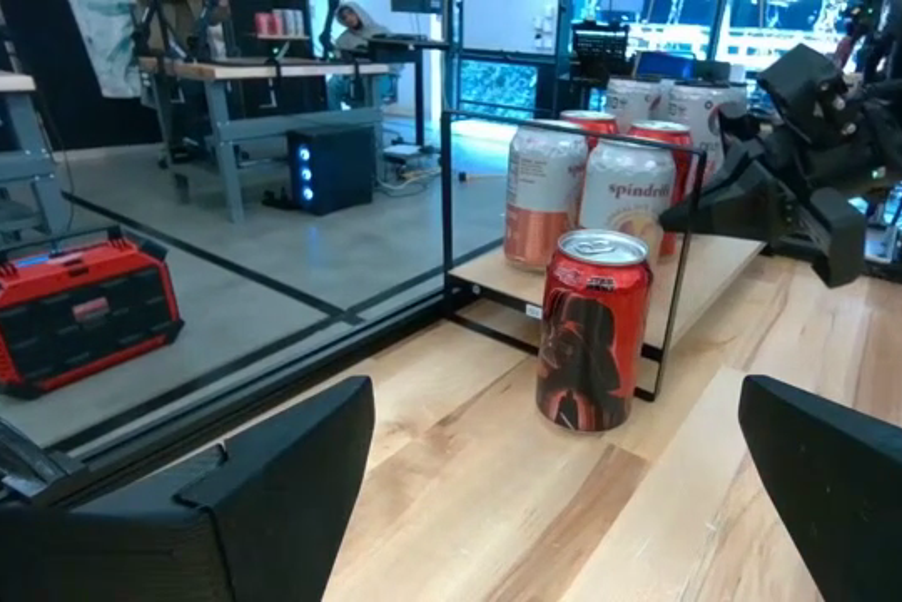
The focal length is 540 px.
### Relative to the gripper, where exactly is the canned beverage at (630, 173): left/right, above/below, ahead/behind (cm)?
7.4 cm to the right, then 1.2 cm up, then 28.9 cm forward

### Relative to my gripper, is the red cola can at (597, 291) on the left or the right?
right

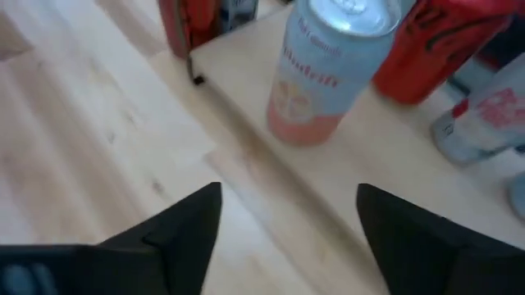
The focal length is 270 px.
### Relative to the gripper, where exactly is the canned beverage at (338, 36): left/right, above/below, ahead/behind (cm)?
2.8 cm to the right, then 6.2 cm up, then 5.9 cm forward

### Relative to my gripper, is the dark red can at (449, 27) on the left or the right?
right

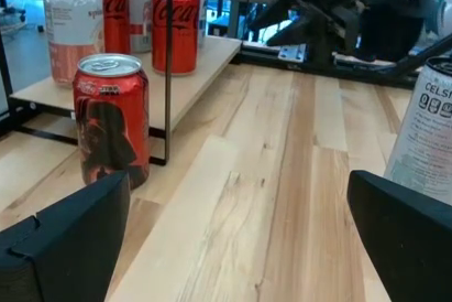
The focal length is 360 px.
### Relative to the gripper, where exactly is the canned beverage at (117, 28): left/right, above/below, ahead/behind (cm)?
13.6 cm to the left, then 1.1 cm up, then 41.2 cm forward

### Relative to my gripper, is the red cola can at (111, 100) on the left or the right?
left

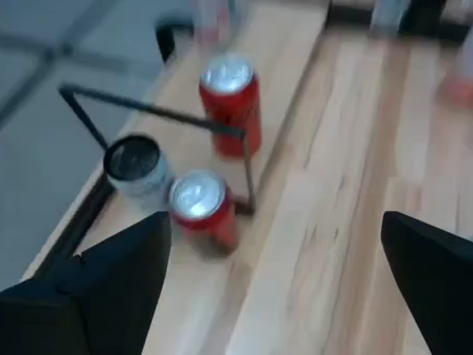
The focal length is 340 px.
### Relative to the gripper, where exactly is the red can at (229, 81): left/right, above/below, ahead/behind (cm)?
2.8 cm to the left, then 1.9 cm up, then 26.9 cm forward

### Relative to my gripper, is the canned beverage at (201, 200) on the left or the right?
left

